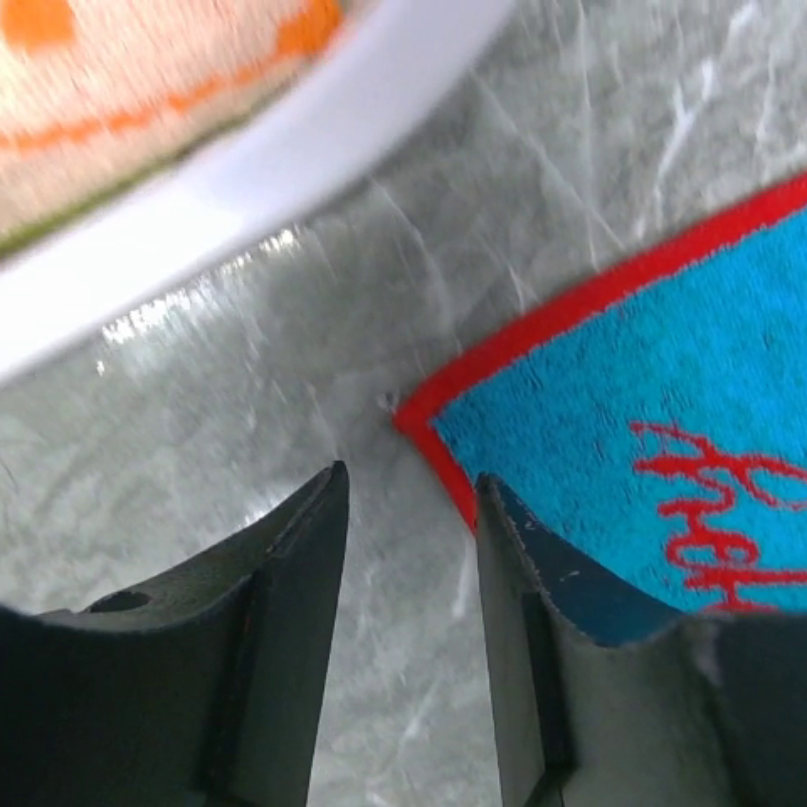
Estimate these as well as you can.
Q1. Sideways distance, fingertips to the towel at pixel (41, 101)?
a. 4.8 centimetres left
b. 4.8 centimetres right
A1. a

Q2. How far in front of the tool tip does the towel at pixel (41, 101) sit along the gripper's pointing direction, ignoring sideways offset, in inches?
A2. 0.3 inches

